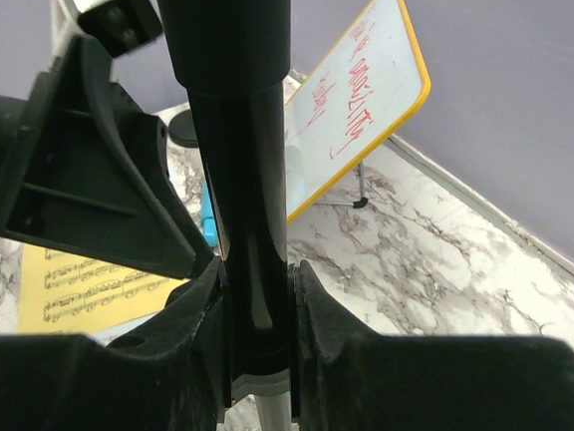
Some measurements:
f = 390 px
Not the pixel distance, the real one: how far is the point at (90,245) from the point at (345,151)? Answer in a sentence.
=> The estimated distance from the point at (345,151) to the point at (90,245) is 11.7 inches.
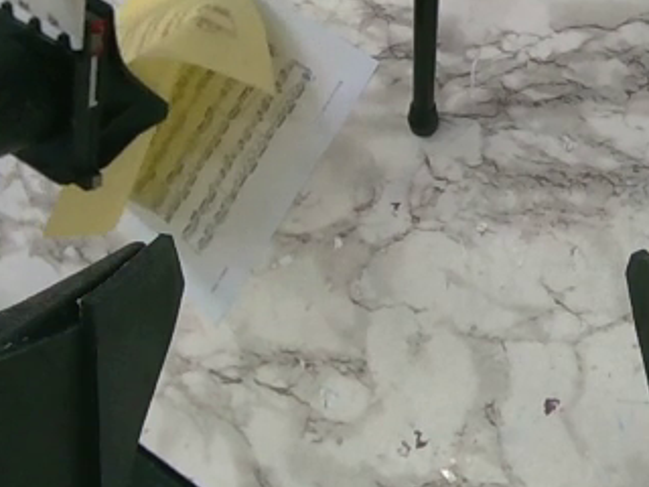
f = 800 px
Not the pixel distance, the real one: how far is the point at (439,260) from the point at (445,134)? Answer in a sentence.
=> The estimated distance from the point at (445,134) to the point at (439,260) is 3.1 inches.
